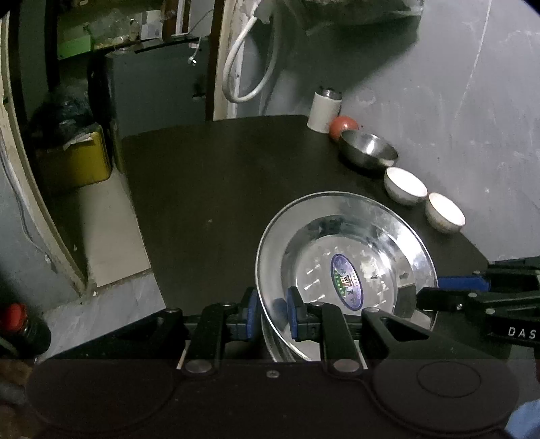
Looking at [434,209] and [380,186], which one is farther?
[380,186]

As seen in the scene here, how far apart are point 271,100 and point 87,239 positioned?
1.20 m

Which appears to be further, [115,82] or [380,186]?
[115,82]

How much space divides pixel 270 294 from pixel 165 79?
1.08m

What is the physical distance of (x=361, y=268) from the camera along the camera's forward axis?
0.668 ft

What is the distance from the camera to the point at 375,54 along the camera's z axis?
1.365 feet

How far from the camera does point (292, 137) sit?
518 mm

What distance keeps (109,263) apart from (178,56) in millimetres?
1017

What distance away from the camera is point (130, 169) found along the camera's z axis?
0.35 meters

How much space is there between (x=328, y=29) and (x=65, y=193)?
1809 mm

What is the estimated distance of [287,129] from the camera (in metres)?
0.54

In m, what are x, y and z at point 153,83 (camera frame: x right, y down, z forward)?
(-0.518, -0.618, 0.835)

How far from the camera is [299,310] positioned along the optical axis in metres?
0.11

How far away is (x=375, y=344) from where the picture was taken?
0.237 ft

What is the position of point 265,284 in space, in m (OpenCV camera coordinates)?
(-0.007, 0.034, 0.159)

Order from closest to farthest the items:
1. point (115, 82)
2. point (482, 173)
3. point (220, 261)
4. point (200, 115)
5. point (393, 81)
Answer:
point (220, 261)
point (482, 173)
point (393, 81)
point (115, 82)
point (200, 115)

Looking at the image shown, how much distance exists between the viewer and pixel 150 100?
88.3cm

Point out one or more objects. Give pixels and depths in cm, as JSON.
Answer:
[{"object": "steel plate", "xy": [344, 257], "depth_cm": 20.6}, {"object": "dark worktop", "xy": [209, 189], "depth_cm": 34.3}]
